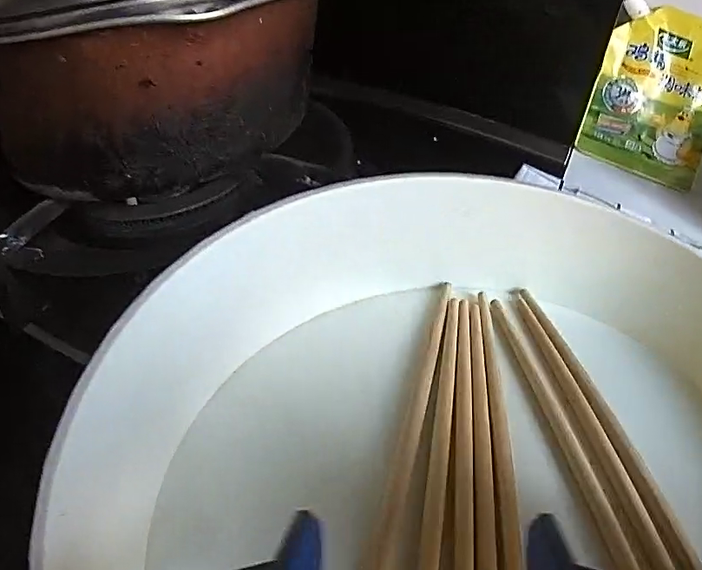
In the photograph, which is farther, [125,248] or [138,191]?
[125,248]

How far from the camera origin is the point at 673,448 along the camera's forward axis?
0.627 feet

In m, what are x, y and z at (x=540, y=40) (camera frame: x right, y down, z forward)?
(0.150, -0.216, 0.401)

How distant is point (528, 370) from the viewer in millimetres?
215

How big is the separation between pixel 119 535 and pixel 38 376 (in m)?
0.13

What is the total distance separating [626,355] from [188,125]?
0.747 feet

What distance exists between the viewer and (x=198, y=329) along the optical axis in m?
0.18

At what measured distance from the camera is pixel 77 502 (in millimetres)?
114

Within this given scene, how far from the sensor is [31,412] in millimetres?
213

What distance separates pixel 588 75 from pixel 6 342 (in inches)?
18.14

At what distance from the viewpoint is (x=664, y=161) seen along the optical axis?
437mm

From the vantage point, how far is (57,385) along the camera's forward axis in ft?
0.74

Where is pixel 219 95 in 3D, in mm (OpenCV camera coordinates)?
(-59, -85, 219)

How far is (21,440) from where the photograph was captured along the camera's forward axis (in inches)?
7.95

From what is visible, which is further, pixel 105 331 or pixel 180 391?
pixel 105 331

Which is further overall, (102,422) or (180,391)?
(180,391)

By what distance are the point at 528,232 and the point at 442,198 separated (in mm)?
45
